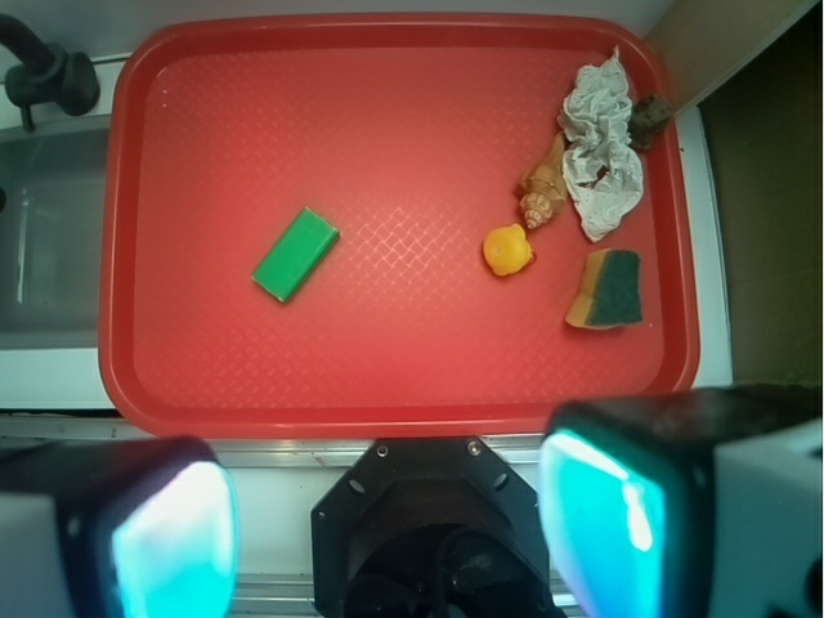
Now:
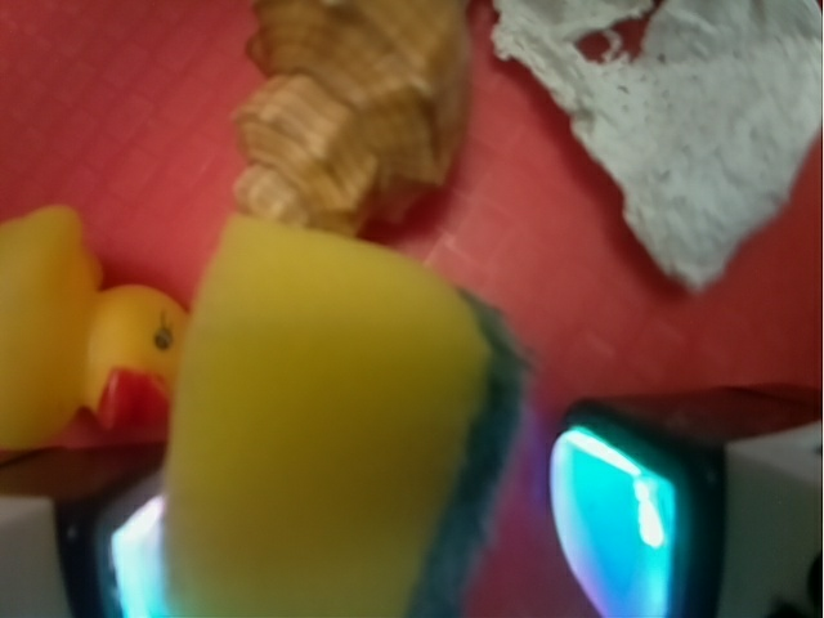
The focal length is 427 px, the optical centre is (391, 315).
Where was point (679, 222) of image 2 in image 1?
[592, 227]
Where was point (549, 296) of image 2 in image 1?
[562, 240]
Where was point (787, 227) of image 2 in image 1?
[622, 234]
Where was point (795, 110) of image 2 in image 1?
[622, 207]
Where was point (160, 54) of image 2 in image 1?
[474, 160]
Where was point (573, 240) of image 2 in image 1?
[569, 228]
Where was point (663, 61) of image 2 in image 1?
[597, 191]
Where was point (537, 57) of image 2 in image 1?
[569, 186]
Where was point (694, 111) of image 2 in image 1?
[600, 204]
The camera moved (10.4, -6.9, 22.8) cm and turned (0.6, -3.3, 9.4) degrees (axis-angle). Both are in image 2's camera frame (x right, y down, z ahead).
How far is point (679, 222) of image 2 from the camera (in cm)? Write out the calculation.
Match in image 1: (592, 227)
Lens distortion: too large to triangulate
Depth ≈ 6.1 cm
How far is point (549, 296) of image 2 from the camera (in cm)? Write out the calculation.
Match in image 1: (562, 240)
Lens distortion: small
With the camera's turn undone = (562, 240) rotated by (-0.6, 3.3, -9.4) degrees = (576, 213)
Shift in y = 213 − 296 = -83 px
Pixels from centre = 213 − 315 = -102 px
Depth = (focal length × move down − pixels from centre × move ahead) ÷ shift = (427 × (-6.9) − (-102) × 22.8) ÷ (-83) = (-2946.3 − (-2325.6)) ÷ (-83) = -620.7 ÷ (-83) = 7.5 cm
